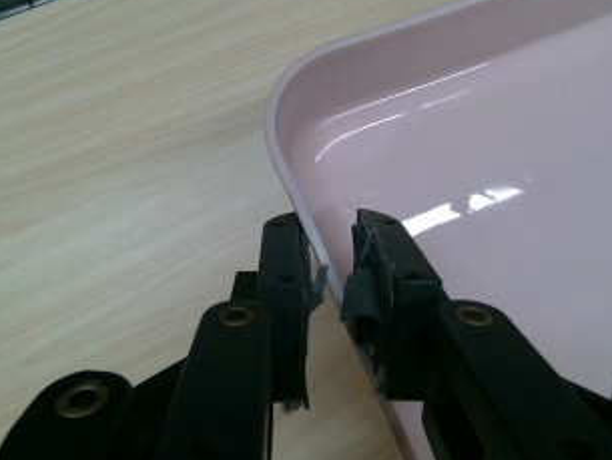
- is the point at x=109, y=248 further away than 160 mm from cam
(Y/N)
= Y
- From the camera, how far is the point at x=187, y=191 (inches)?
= 8.3
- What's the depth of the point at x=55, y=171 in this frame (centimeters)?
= 21.1
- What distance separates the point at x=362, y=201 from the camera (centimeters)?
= 16.5
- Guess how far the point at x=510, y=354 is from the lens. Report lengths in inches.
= 2.5
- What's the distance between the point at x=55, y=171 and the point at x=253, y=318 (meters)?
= 0.186
